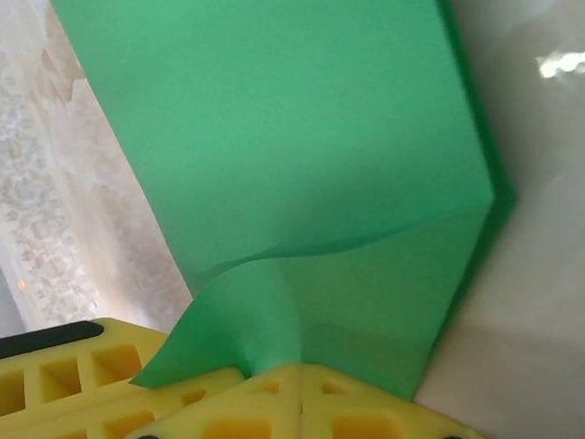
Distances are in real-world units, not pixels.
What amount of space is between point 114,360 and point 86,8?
0.274 feet

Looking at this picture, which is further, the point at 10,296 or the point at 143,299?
the point at 10,296

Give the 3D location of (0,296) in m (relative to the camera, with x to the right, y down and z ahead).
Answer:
(-0.379, 0.100, 0.589)

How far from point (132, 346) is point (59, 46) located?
0.10m

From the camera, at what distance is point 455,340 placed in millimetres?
61

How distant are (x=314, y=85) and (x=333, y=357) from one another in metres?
0.05

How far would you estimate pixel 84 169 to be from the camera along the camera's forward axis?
0.16 meters

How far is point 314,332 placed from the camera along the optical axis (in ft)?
0.27

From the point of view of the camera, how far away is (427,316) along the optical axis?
0.06 meters

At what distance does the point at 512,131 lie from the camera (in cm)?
4.7

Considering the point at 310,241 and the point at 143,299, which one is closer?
the point at 310,241

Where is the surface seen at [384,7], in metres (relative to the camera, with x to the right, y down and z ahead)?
(0.011, -0.024, 0.051)

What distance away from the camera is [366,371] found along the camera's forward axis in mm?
77

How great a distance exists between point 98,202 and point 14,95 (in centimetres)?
8.9

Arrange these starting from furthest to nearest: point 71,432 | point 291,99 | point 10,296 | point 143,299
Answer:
1. point 10,296
2. point 143,299
3. point 71,432
4. point 291,99

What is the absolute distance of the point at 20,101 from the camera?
20.3 cm

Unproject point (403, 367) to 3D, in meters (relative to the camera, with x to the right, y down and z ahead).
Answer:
(0.017, 0.023, 0.070)

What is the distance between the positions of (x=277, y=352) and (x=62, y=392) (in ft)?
0.17

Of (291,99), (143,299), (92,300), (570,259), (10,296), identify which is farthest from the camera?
(10,296)

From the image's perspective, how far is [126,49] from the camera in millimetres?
100

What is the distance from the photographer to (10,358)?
0.335 feet

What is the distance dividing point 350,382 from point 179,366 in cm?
4.0
